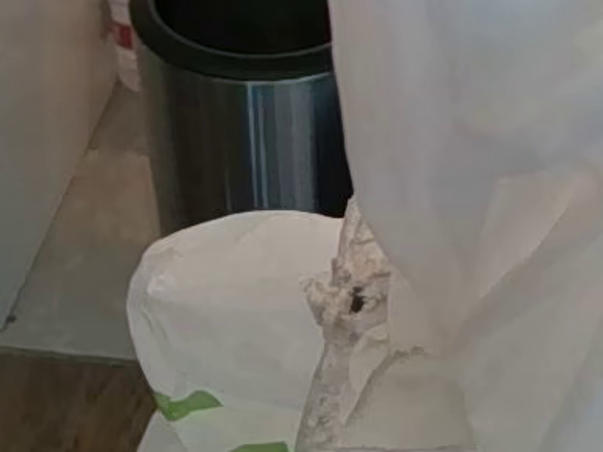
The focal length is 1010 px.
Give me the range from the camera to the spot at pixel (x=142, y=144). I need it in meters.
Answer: 1.129
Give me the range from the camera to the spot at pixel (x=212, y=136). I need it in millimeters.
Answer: 760
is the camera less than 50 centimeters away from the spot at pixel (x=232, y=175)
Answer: no
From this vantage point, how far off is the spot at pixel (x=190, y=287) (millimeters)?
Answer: 247
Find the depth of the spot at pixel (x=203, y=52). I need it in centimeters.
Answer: 73.0
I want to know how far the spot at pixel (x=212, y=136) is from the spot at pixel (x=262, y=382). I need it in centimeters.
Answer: 54.2
